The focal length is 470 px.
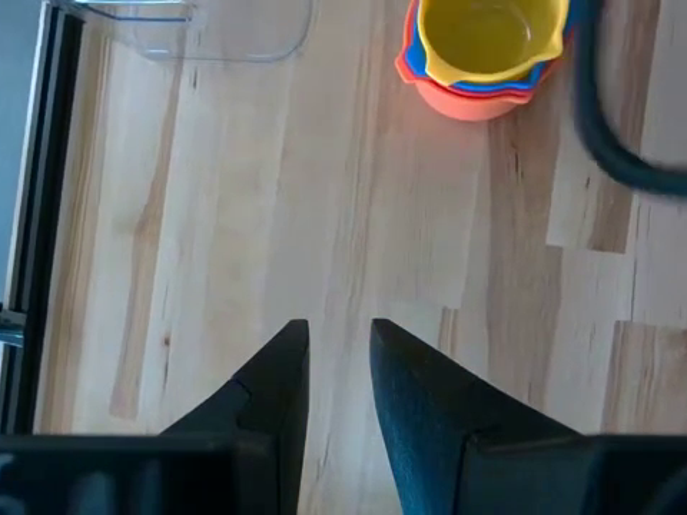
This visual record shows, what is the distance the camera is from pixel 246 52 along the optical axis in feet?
1.103

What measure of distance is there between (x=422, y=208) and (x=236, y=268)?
0.137 meters

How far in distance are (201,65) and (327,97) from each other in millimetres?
102

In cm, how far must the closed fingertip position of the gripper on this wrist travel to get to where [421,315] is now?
20.7

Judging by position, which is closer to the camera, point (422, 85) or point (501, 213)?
point (422, 85)

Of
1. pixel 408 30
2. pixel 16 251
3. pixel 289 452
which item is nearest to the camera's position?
pixel 289 452

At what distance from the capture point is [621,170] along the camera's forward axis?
29.4 cm

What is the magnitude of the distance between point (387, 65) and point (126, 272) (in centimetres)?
24.5

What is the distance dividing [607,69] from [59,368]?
1.457 ft

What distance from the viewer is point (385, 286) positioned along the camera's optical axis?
1.032ft

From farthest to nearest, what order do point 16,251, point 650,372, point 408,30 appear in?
point 16,251, point 650,372, point 408,30

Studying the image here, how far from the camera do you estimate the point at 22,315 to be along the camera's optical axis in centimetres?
33.6

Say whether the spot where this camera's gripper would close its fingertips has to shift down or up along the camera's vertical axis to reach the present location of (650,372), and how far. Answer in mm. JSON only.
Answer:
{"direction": "down", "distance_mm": 48}

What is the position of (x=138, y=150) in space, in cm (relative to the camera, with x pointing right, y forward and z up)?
(-16.0, 34.8, 8.3)

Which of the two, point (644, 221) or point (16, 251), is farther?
point (16, 251)

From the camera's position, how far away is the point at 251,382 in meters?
0.072

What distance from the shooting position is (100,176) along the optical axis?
1.158 feet

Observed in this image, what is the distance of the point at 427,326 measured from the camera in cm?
30.9

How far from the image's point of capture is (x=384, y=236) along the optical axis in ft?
1.036

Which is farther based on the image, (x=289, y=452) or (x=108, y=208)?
(x=108, y=208)

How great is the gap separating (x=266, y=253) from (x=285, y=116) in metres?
0.099

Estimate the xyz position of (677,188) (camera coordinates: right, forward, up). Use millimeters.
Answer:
(195, 289, 41)

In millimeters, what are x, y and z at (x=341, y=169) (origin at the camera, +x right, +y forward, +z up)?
(-2, 322, 61)

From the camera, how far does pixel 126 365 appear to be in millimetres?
344

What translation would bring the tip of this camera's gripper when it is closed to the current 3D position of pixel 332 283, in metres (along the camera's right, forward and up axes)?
(-0.008, 0.210, 0.002)

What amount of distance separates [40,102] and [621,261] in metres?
0.430

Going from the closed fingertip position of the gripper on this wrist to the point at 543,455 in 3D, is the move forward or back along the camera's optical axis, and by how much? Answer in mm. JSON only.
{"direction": "back", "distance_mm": 64}
